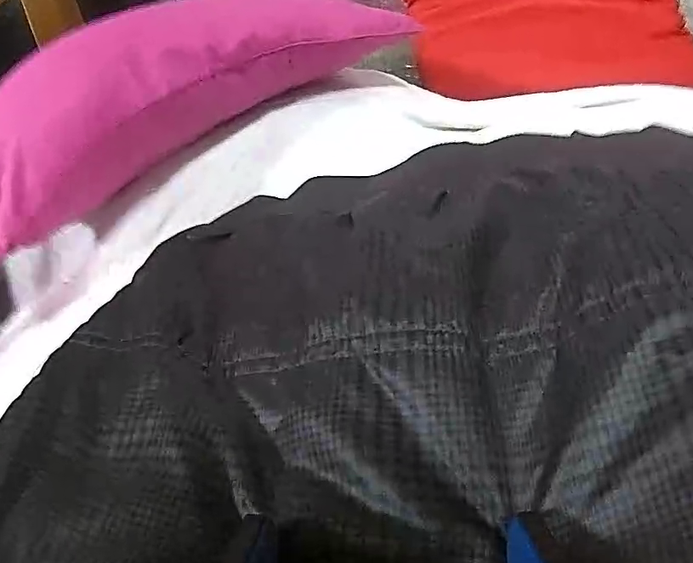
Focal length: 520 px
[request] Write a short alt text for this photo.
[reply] Dark checked fabric lying on a white sheet near bright pillows.
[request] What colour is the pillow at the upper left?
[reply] The pillow at the upper left is bright pink.
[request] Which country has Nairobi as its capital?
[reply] Nairobi is the capital of Kenya.
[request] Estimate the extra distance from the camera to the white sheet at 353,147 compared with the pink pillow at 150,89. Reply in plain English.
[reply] Around 7.8 cm, I think.
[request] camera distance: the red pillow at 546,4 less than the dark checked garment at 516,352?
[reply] no
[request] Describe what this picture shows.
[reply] A dark, finely checked piece of fabric is spread over a white sheet, with a pink pillow and a red cushion-like item behind it and two blue-marked gripper tips at the bottom edge.
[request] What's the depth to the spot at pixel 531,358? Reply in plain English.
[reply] I'd estimate 13.7 cm.
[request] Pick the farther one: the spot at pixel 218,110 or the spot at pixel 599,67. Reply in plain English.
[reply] The more distant is the spot at pixel 599,67.
